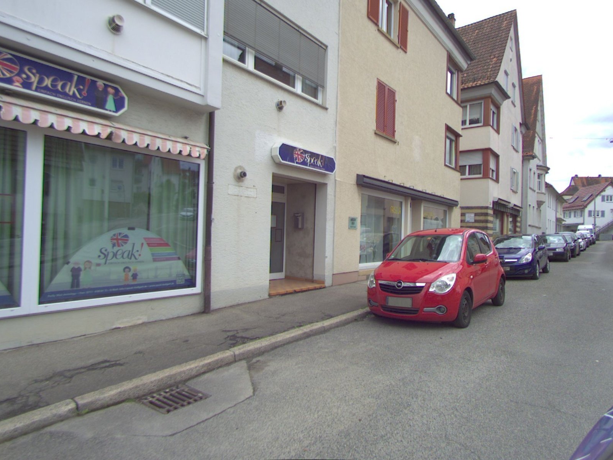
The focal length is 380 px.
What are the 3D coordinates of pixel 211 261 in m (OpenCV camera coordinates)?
(-1.59, 0.50, 6.39)

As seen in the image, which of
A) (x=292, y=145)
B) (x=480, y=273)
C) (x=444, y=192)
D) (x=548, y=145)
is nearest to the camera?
(x=480, y=273)

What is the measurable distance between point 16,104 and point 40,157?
0.62 m

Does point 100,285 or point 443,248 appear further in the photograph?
point 443,248

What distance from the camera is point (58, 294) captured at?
4.82 metres

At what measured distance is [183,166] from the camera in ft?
20.9

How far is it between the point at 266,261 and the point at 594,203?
77796 millimetres

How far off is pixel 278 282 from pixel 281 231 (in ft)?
5.26

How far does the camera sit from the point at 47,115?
444 centimetres

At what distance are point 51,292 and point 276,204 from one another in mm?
6181

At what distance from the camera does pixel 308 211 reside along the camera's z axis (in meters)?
9.60

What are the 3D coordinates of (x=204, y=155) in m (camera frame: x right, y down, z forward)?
(-1.73, -1.21, 6.43)

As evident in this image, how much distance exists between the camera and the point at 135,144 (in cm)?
546

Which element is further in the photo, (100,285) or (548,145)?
(548,145)

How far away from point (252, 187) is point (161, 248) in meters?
2.13

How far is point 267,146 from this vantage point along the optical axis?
7.57 m

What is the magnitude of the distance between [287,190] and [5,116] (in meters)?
6.50

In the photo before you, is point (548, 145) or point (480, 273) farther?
point (548, 145)

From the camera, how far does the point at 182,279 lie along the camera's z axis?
6181mm

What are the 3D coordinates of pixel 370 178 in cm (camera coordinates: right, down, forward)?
(173, -134, 1026)

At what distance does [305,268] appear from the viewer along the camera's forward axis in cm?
964

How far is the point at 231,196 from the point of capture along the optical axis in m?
6.92

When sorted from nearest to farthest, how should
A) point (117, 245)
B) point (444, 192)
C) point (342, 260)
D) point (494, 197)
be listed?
point (117, 245), point (342, 260), point (444, 192), point (494, 197)
